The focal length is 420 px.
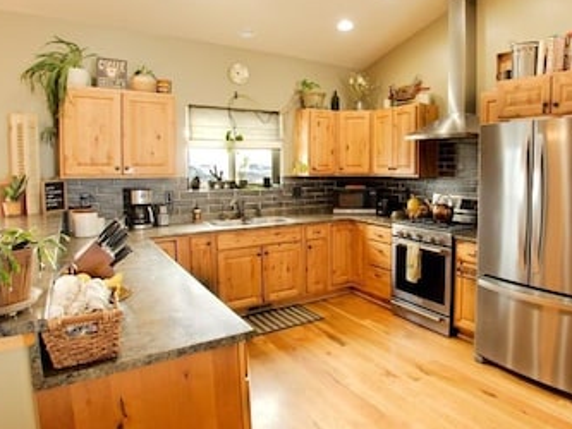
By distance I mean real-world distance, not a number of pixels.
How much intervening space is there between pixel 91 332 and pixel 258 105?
380cm

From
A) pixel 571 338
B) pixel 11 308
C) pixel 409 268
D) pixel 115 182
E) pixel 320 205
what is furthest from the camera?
pixel 320 205

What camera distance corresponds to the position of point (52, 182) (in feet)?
13.6

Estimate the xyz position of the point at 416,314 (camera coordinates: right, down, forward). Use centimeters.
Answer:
(128, 96, 385)

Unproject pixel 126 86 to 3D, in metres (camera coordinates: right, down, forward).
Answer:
(-1.40, -1.21, 4.31)

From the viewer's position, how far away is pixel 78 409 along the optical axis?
157cm

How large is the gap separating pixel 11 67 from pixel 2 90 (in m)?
0.20

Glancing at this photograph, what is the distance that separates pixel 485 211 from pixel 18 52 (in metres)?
4.10

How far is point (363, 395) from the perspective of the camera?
9.18ft

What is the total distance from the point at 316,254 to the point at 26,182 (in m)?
2.60

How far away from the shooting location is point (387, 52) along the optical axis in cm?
495

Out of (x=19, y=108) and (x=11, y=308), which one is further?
(x=19, y=108)

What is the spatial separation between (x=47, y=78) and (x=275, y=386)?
3231 millimetres

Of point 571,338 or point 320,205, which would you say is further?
point 320,205

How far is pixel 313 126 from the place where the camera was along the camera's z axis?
480 centimetres

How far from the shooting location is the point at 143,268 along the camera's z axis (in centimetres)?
281

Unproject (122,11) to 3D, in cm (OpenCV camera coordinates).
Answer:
(-136, -181, 404)

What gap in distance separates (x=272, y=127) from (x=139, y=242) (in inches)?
82.0

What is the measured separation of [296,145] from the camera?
198 inches

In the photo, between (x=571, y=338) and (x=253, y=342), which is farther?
(x=253, y=342)

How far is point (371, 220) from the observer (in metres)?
4.51

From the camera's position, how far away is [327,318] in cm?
422

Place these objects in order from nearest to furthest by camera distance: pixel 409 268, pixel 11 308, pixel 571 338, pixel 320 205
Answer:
pixel 11 308, pixel 571 338, pixel 409 268, pixel 320 205
